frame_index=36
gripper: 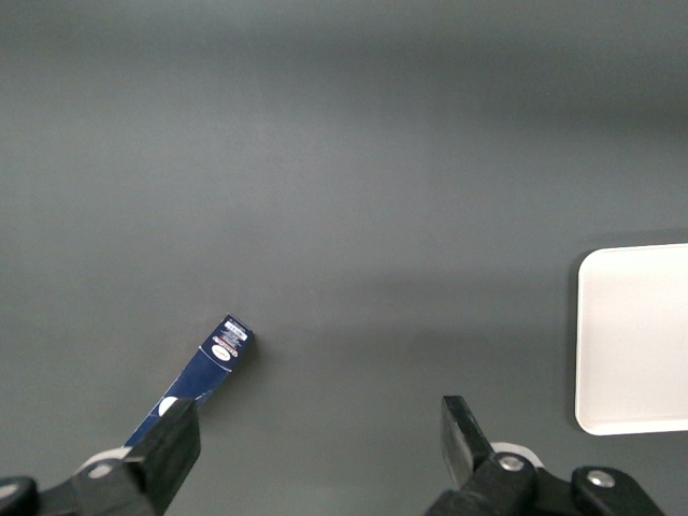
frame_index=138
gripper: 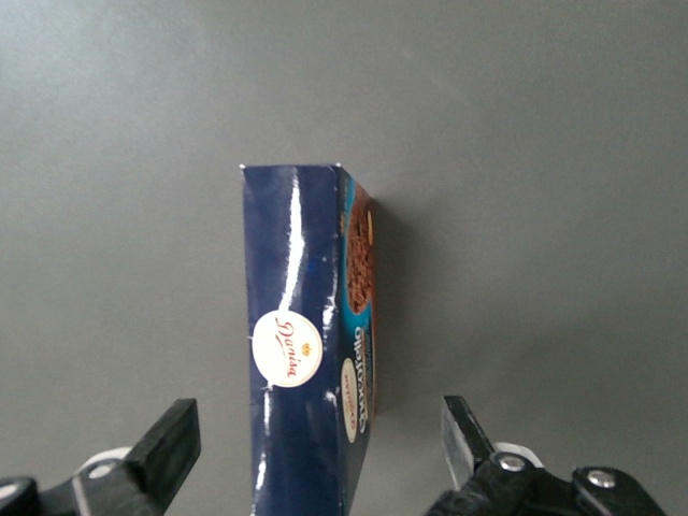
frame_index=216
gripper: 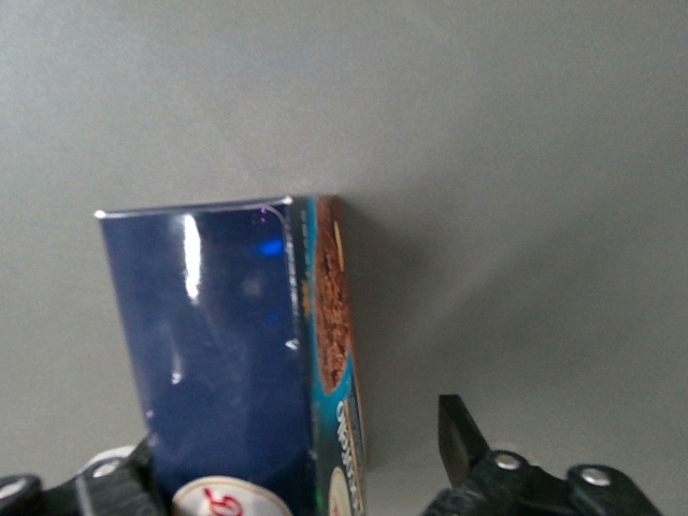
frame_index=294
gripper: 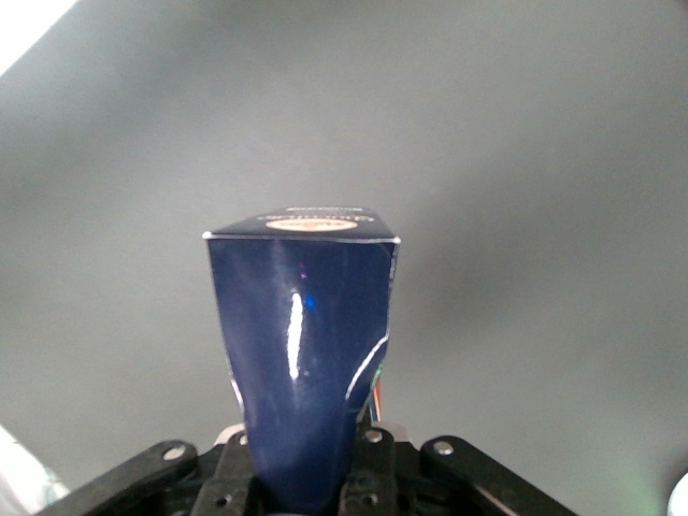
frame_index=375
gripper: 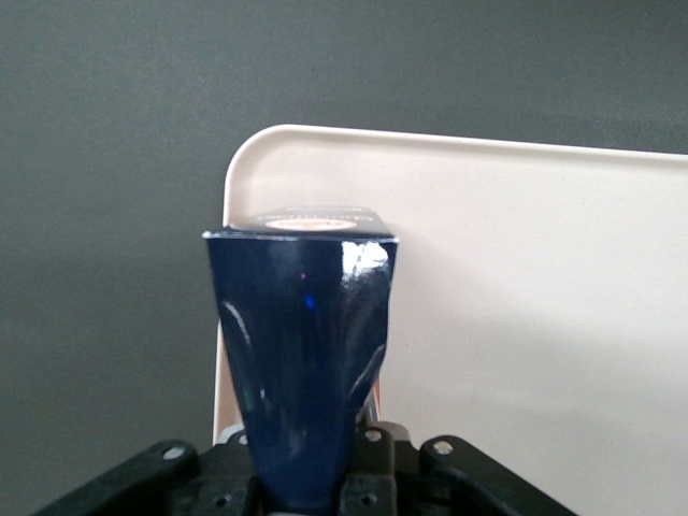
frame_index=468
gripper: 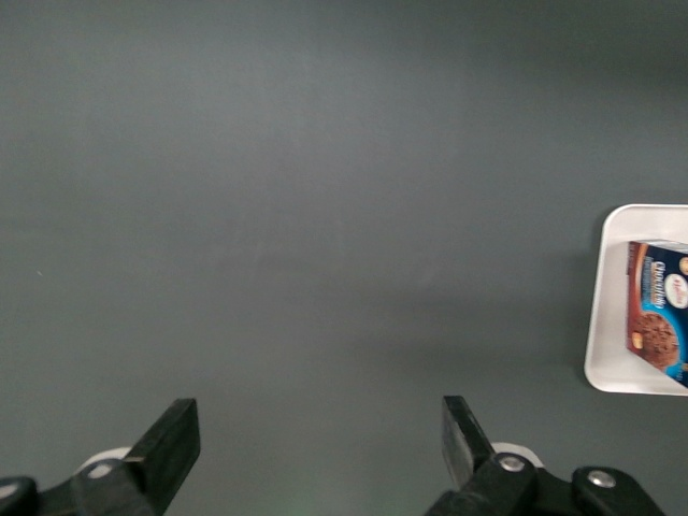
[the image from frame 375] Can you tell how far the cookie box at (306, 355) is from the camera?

3.6 in.

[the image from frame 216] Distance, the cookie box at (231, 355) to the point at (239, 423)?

0.7 in.

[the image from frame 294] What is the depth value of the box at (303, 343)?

3.6 in.

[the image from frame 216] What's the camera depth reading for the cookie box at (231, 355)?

3.8 in.

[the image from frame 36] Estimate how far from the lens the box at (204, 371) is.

19.5 in.

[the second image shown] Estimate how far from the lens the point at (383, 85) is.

10.9 in.

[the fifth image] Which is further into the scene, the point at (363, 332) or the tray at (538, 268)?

The tray at (538, 268).

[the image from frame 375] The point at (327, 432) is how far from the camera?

3.7 in.

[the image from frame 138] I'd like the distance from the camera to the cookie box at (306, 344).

6.5 in.

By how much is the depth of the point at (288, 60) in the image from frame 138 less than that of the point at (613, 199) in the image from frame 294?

6.2 in.

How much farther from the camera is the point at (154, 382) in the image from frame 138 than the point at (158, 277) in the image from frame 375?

3.3 in.

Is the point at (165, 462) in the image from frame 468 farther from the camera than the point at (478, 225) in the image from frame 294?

No.

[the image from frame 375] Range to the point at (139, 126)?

8.9 in.

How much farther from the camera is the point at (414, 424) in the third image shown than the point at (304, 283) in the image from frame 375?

5.4 in.

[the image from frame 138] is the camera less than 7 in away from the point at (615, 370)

No.

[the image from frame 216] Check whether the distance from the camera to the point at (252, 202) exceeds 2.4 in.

Yes.

